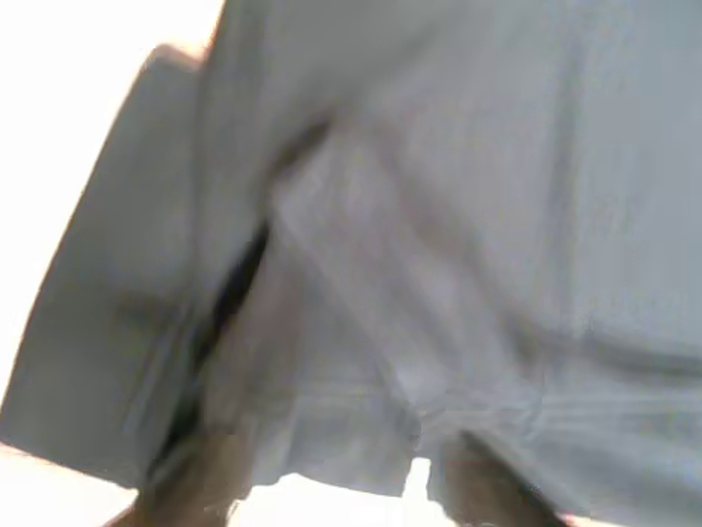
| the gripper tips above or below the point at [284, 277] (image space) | below |
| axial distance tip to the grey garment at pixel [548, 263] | 15 cm |
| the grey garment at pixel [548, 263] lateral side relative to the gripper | right |
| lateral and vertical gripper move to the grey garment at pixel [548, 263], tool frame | right: 10 cm; down: 3 cm |
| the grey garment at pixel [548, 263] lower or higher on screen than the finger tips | higher |
